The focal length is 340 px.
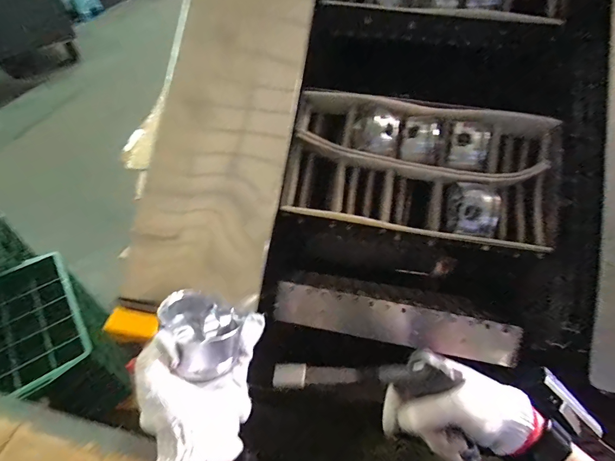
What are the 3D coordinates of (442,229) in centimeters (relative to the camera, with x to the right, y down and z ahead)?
(21.7, -0.2, 54.8)

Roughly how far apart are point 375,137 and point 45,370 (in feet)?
3.78

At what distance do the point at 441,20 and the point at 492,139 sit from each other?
0.26 metres

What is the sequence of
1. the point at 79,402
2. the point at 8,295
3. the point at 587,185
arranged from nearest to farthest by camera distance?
the point at 587,185 < the point at 79,402 < the point at 8,295

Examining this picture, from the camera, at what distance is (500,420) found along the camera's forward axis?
0.32 m

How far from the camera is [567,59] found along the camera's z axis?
21.53 inches

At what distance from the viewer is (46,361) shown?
1039 mm

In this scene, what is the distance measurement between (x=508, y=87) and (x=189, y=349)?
0.79 metres

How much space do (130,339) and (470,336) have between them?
1.771ft

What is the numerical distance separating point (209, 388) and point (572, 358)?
0.56 metres

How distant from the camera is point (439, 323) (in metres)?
0.60

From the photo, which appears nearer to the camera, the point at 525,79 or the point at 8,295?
the point at 525,79

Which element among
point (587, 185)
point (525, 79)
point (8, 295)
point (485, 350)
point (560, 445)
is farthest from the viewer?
point (8, 295)

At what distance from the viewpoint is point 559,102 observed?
25.51 inches

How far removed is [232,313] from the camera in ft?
1.20

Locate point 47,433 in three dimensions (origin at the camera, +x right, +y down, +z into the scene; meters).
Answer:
(-0.362, 0.283, 0.477)

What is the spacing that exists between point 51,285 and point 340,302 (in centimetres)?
113.3

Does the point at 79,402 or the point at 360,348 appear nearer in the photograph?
the point at 360,348

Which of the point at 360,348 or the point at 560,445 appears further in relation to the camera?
the point at 360,348

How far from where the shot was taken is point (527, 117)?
1.871 feet

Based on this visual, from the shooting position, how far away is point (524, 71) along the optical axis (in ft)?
2.15

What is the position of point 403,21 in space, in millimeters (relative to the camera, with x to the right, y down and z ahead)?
(172, -375, 614)

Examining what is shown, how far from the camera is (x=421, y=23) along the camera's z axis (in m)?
0.62
